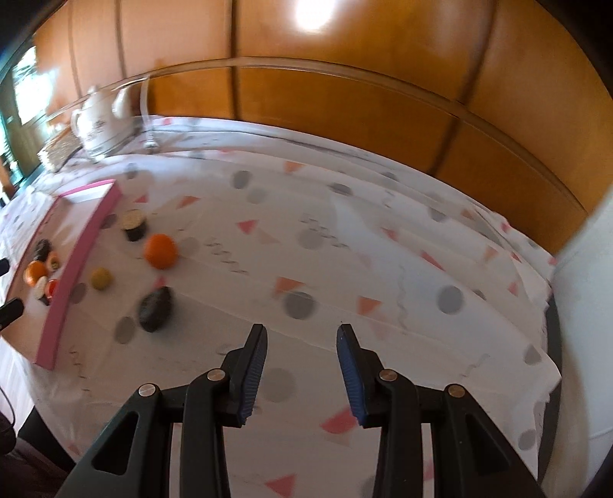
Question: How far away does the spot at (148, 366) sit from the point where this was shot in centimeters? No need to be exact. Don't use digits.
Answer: eighteen centimetres

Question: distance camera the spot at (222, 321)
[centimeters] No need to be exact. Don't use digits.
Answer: twenty-one centimetres

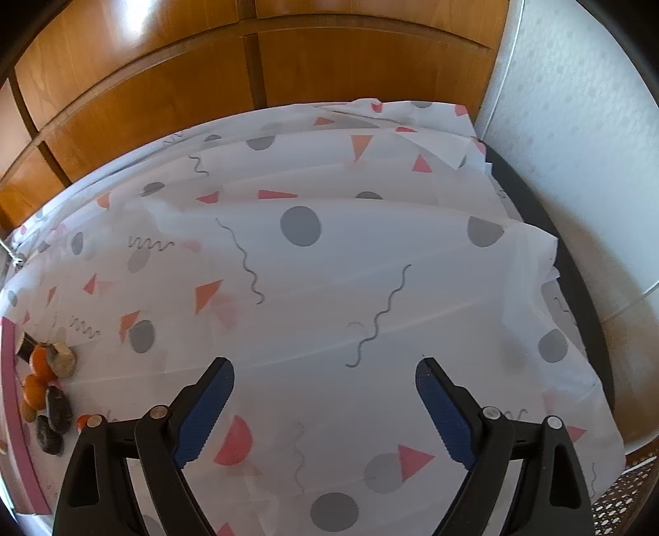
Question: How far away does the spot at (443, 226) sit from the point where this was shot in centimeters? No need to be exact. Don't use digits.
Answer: sixteen centimetres

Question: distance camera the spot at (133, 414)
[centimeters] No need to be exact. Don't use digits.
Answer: fourteen centimetres

